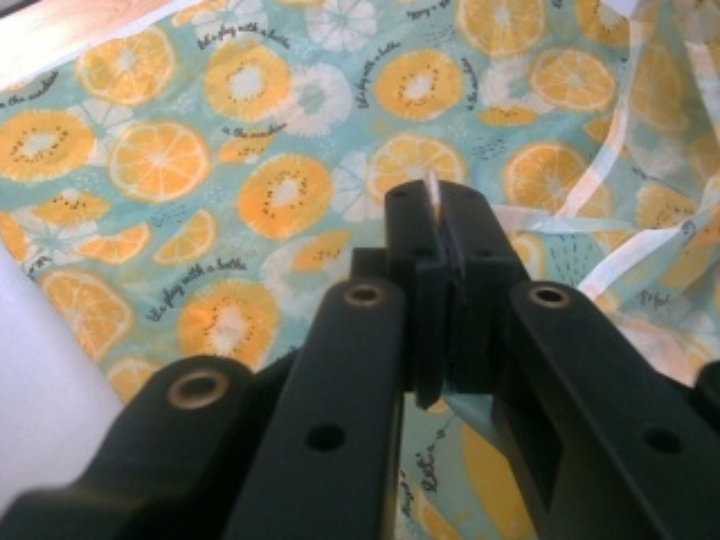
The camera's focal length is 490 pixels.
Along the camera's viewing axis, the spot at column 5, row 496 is 18.6 centimeters out.
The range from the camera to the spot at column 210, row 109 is 27.5 centimeters.
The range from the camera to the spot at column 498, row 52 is 27.1 centimeters.
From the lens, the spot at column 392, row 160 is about 25.0 centimeters away.
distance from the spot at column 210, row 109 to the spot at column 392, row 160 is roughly 10.7 centimeters
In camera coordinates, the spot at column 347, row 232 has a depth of 23.0 centimeters.
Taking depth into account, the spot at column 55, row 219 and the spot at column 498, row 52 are 24.8 centimeters apart.
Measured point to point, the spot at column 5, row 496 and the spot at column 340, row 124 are 21.4 centimeters apart.
